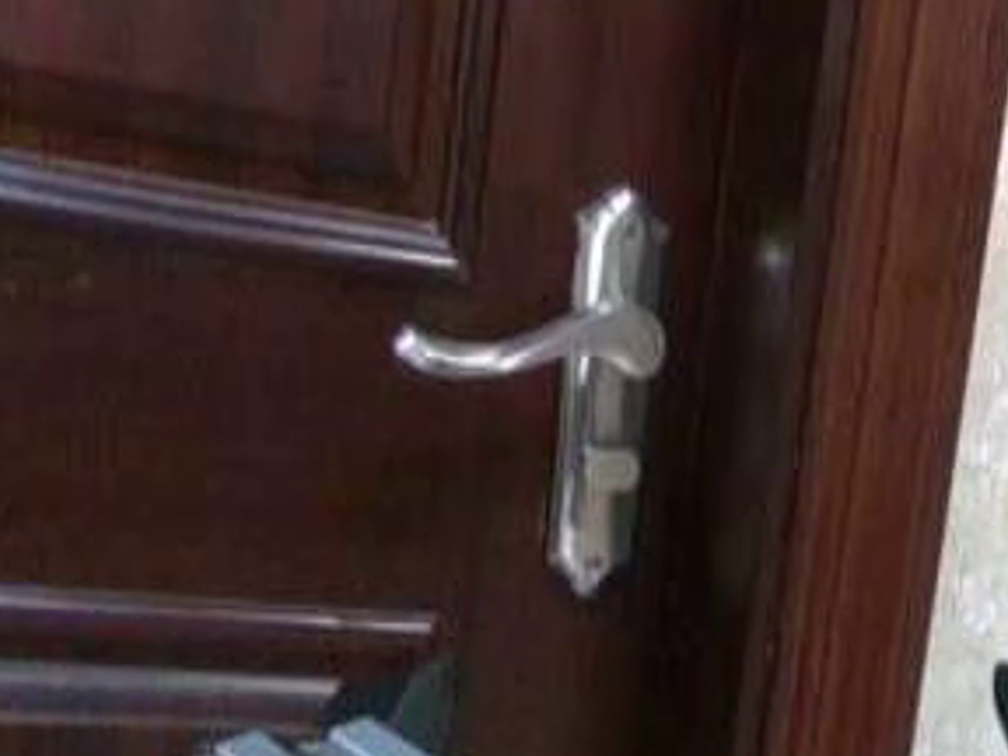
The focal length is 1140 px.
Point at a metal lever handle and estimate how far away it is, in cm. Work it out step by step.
Position in the image: (621, 334)
Opposite edges: (397, 341), (663, 341)
Span in the image = 663 − 397 = 266 px
Actual span ≈ 11.4 cm
Depth = focal length × actual span / span in the image = 1140 × 11.4 / 266 = 48.9 cm
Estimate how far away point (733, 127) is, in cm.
52.9
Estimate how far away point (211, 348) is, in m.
0.485
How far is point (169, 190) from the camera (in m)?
0.473
